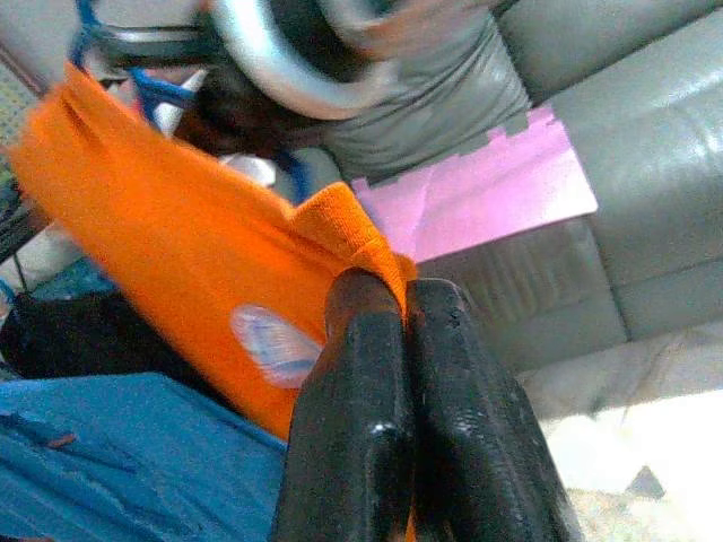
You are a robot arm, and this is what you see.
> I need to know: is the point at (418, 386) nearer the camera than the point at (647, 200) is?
yes
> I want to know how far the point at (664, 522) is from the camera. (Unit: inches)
about 27.3 in
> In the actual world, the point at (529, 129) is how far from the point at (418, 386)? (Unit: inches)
about 37.2 in
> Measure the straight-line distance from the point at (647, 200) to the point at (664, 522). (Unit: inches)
about 19.2 in
